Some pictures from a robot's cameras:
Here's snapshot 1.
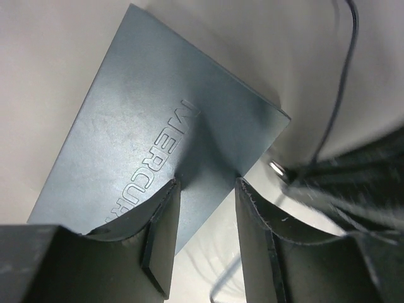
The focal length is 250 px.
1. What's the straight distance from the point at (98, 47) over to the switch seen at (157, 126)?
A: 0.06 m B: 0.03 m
A: 0.06 m
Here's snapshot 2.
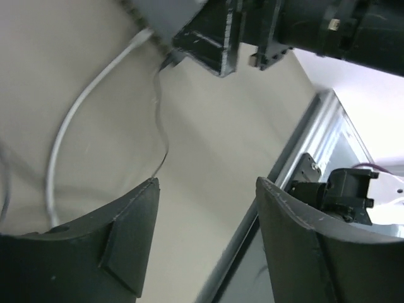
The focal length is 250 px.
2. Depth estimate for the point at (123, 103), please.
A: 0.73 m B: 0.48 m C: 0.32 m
C: 0.32 m
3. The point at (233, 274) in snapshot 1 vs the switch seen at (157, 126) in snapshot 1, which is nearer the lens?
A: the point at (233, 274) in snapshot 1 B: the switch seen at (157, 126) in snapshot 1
B: the switch seen at (157, 126) in snapshot 1
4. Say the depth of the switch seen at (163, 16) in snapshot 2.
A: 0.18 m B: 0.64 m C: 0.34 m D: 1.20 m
C: 0.34 m
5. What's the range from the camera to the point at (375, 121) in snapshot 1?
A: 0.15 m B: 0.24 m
A: 0.15 m
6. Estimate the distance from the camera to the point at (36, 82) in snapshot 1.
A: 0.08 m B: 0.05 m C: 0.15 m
C: 0.15 m
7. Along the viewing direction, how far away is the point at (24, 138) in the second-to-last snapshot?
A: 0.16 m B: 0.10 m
A: 0.16 m
